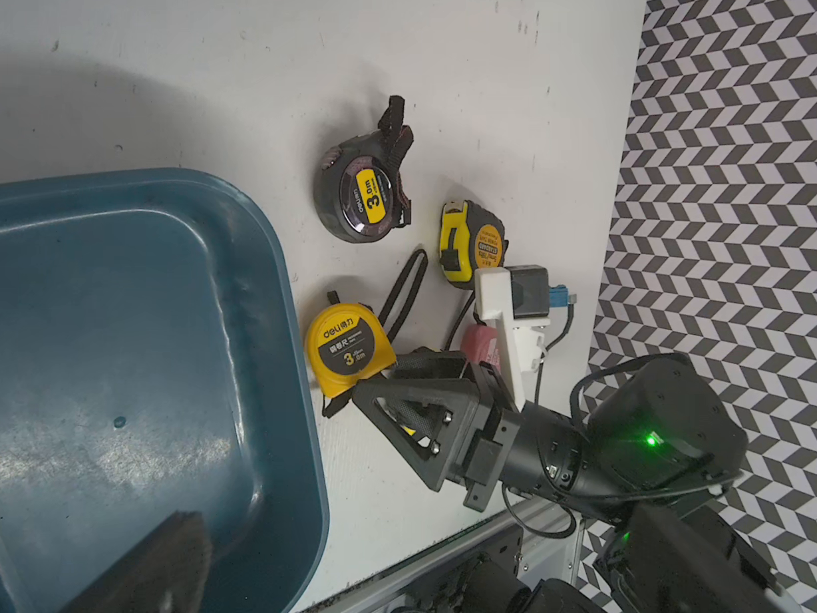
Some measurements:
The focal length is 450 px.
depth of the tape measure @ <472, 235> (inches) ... 15.9
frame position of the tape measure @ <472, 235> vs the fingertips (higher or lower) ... higher
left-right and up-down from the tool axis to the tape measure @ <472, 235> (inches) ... right 3.1; down 3.0
